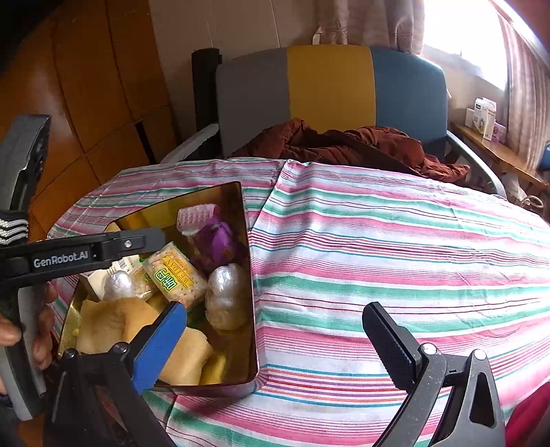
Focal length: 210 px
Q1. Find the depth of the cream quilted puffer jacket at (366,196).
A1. cream quilted puffer jacket not visible

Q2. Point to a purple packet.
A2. (216,241)

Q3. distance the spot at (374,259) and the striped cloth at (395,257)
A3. 31 millimetres

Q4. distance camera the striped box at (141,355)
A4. striped box not visible

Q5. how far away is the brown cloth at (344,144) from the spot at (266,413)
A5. 581 millimetres

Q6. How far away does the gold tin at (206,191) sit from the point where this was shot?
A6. 321 millimetres

